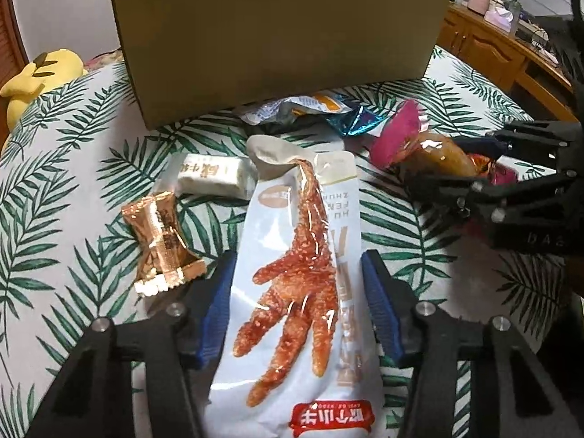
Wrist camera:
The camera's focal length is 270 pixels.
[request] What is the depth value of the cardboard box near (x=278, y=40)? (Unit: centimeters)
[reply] 18.4
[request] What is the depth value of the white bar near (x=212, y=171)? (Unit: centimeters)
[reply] 15.2
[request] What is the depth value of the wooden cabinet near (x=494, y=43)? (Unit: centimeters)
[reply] 97.2
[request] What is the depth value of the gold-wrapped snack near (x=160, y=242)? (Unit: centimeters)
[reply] 11.7
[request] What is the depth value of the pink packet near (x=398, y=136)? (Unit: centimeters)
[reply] 16.0
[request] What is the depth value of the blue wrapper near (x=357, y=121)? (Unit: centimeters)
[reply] 19.6
